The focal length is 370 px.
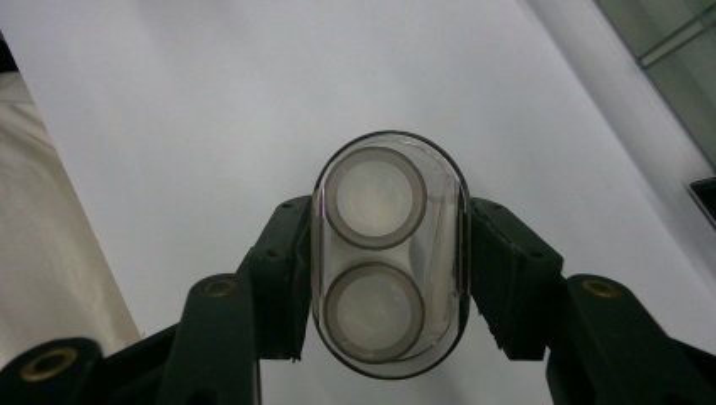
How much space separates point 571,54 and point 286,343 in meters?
0.145

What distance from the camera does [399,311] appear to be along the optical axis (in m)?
0.078

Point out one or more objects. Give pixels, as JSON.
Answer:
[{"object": "clear oval case", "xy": [389, 253]}]

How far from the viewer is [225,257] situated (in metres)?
0.147

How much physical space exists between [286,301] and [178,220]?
4.05 inches

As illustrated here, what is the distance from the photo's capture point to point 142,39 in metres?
0.159

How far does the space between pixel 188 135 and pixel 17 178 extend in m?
0.101

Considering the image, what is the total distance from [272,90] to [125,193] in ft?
0.249

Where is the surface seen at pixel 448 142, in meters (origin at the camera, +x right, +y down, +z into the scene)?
(0.035, -0.023, 0.142)

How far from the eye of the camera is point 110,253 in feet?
0.502

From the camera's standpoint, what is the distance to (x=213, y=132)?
15.2 centimetres

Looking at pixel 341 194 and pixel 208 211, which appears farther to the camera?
pixel 208 211

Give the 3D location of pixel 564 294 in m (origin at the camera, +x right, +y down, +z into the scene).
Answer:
(0.036, 0.016, 0.064)

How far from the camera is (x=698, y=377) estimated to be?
1.82 inches

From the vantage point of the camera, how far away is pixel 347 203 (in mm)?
80

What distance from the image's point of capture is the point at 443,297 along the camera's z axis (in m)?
0.079
